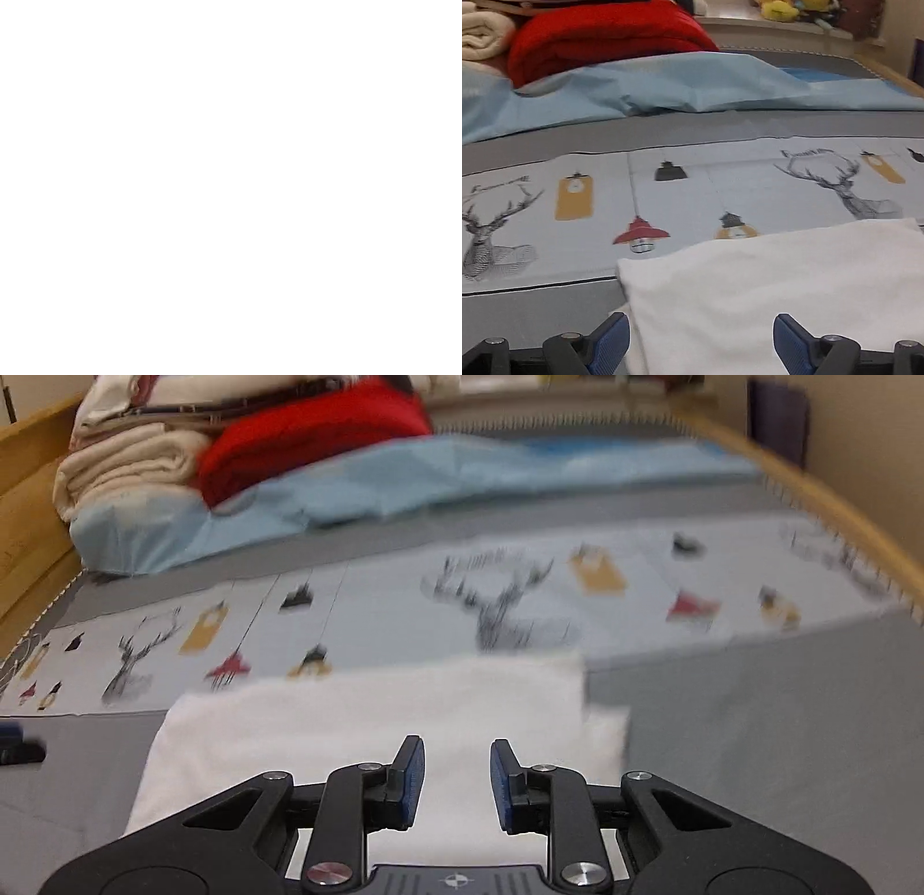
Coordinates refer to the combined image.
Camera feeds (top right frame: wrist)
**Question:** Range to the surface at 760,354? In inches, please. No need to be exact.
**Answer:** 12 inches.

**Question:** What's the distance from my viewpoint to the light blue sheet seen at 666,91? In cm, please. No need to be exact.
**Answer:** 83 centimeters.

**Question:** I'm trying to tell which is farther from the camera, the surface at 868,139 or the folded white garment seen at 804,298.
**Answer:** The surface at 868,139.

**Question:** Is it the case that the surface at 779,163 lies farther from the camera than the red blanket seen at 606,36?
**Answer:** No.

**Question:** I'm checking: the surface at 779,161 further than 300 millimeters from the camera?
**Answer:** Yes.

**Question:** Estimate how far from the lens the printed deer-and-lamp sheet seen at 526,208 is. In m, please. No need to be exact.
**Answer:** 0.53 meters.

